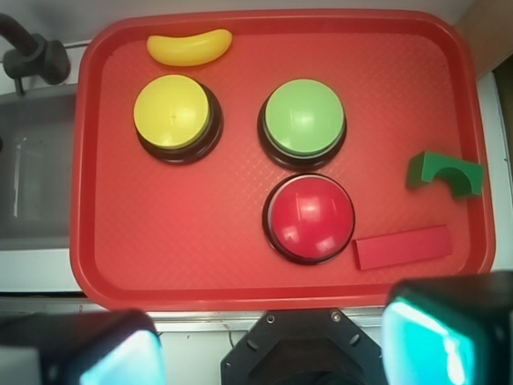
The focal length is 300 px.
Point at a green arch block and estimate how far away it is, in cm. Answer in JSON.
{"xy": [444, 171], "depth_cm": 28.4}
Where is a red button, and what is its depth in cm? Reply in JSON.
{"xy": [310, 216], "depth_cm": 26.7}
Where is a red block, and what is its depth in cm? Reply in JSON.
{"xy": [404, 247], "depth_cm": 28.3}
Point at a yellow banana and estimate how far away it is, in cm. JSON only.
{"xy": [189, 46], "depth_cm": 28.8}
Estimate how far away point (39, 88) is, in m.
0.316
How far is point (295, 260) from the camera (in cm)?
27.7
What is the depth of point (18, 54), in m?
0.274
